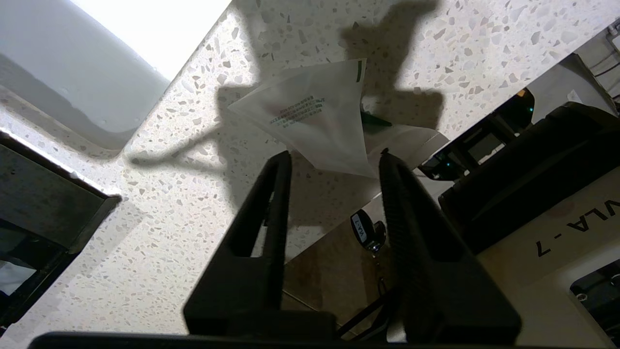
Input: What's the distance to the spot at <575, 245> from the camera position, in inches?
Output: 8.4in
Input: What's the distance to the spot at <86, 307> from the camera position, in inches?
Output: 10.3in
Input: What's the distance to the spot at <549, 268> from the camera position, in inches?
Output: 8.6in
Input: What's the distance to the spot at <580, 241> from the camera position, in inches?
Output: 8.4in
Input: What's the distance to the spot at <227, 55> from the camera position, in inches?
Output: 6.0in
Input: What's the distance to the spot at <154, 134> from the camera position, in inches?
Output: 6.9in
